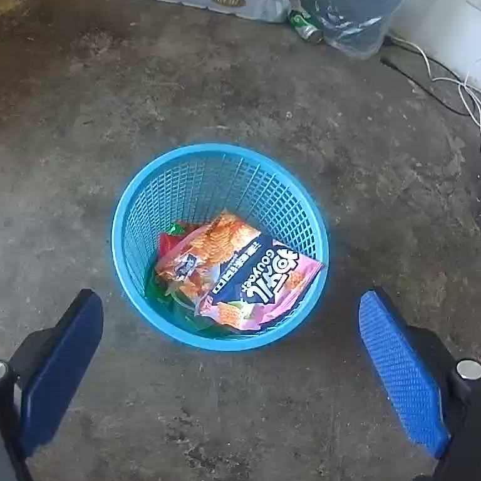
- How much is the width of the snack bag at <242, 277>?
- 4.8 inches
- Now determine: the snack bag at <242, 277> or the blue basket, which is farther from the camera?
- the blue basket
